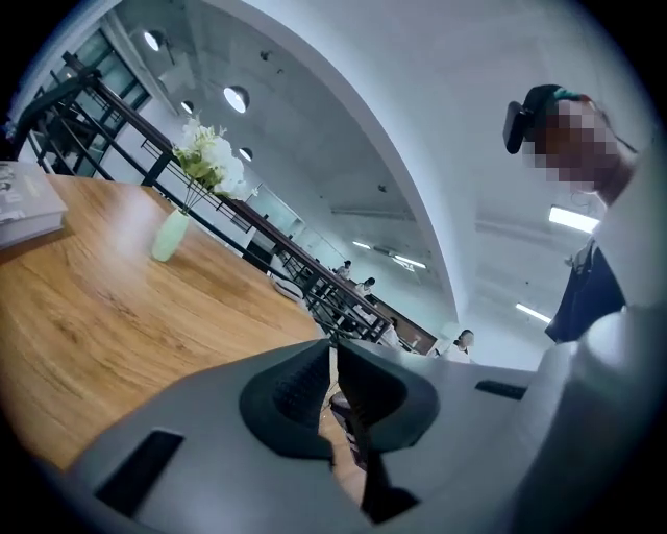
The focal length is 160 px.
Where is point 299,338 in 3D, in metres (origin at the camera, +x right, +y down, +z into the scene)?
(-0.104, 0.243, 0.489)

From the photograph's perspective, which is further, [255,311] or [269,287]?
[269,287]

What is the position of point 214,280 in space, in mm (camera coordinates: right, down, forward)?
(-341, 44, 400)

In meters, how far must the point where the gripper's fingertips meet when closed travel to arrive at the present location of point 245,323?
0.340

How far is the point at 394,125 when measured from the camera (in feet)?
3.326

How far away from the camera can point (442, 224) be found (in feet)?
5.617

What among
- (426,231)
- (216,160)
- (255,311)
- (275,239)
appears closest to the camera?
(216,160)

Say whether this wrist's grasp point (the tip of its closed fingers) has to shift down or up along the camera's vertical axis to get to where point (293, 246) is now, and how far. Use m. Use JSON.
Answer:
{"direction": "up", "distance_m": 0.175}

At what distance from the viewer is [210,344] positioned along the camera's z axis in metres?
0.220

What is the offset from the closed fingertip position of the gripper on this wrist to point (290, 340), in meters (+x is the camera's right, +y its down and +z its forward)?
(-0.130, 0.172, 0.327)

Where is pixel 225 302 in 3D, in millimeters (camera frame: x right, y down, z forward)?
(-273, 99, 359)

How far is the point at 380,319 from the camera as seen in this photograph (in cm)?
176.2

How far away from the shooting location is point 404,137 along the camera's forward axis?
1092mm

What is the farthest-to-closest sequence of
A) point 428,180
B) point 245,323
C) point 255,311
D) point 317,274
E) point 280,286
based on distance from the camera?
point 428,180 > point 317,274 > point 280,286 > point 255,311 > point 245,323

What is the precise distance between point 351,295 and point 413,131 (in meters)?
1.647

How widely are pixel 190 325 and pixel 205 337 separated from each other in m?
0.035

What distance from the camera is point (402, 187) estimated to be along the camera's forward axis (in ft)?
4.677

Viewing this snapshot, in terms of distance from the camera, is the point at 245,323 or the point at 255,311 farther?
the point at 255,311

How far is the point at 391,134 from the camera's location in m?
1.025

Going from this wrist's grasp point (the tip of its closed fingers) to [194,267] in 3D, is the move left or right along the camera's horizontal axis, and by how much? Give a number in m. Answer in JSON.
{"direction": "left", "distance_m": 0.394}

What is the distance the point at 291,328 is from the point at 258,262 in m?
0.626

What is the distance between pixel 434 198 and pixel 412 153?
0.578 m

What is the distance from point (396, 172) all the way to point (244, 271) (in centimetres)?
151.1

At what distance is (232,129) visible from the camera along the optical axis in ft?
12.246

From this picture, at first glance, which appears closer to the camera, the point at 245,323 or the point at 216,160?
the point at 216,160

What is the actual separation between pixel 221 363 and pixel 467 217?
3194mm

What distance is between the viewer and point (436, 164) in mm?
1370
